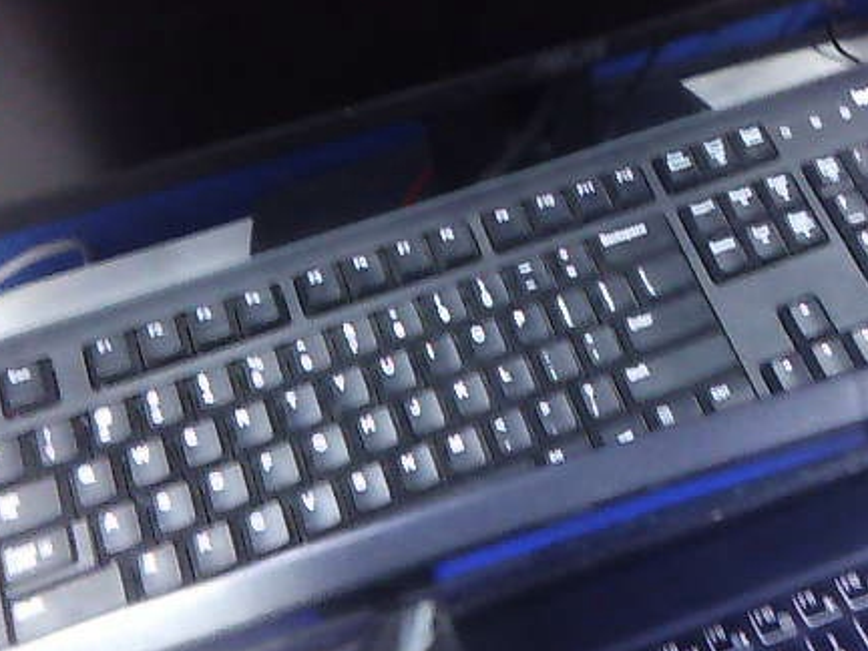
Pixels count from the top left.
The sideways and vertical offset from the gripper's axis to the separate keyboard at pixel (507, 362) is 0.9 cm right and 14.0 cm down.
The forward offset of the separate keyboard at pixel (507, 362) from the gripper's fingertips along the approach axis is 23.1 cm.
